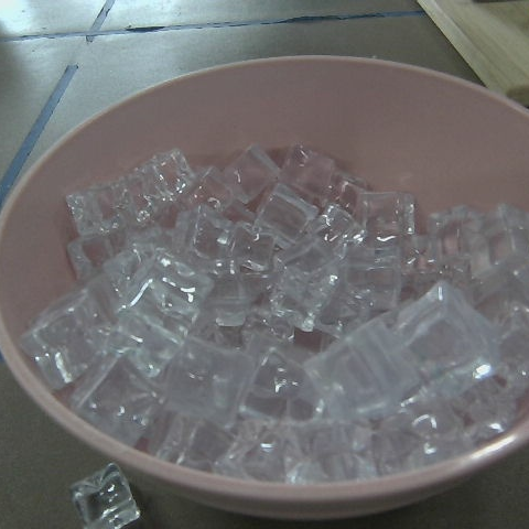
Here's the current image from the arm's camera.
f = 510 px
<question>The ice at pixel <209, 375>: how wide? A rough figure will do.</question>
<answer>Roughly 2 centimetres.</answer>
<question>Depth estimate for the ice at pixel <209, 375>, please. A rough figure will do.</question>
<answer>The ice at pixel <209, 375> sits about 15 centimetres away.</answer>
